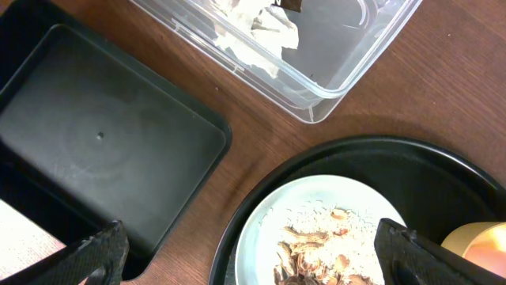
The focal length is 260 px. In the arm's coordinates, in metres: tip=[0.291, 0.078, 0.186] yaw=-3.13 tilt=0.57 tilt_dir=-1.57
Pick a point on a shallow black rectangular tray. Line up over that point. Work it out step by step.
Shallow black rectangular tray: at (115, 146)
Going straight down, the gripper lands at: (251, 193)
Gap right in the image ≈ -0.157 m
Gap up in the image ≈ 0.050 m
Image right, in the arm's axes = (cos(yaw), sin(yaw)) = (cos(-3.13), sin(-3.13)) = (-1.000, -0.012)
Image up, in the arm's axes = (-sin(yaw), cos(yaw)) = (0.012, -1.000)
Move = gap right × image right + gap up × image up = -0.157 × (-1.000, -0.012) + 0.050 × (0.012, -1.000) = (0.158, -0.048) m
Goal = tip + move = (0.291, 0.078) + (0.158, -0.048) = (0.449, 0.030) m
Length of the move = √(0.158² + (-0.048)²) = 0.165 m
Lined up before moving (within 0.02 m)? 0.165 ≥ 0.02, so no
